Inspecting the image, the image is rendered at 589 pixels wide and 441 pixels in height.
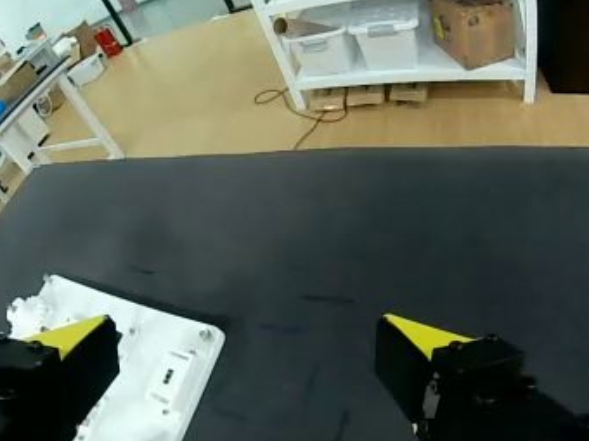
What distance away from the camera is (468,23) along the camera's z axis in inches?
43.49

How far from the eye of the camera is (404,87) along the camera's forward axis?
4.798 feet

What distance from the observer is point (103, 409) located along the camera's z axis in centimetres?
28.0

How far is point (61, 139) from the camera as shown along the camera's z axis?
248.0 cm

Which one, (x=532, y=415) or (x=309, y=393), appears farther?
(x=309, y=393)

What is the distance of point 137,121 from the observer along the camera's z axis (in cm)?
220.7

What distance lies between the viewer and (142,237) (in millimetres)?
424

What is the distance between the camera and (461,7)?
107.3 cm

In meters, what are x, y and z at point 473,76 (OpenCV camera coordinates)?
(0.735, -0.561, 1.270)

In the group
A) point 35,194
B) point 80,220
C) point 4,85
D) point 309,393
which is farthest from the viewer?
point 4,85

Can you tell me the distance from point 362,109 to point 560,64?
3.042ft

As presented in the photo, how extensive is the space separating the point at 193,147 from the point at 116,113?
3.654 ft

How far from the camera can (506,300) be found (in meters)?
0.244

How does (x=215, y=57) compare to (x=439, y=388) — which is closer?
(x=439, y=388)

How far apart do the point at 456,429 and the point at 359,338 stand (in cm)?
20.5

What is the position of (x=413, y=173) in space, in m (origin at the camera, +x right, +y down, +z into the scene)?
(0.119, -0.045, 0.352)

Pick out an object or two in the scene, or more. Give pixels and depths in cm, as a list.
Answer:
- board (170,370): 26.9 cm

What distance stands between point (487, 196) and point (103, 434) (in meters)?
0.416
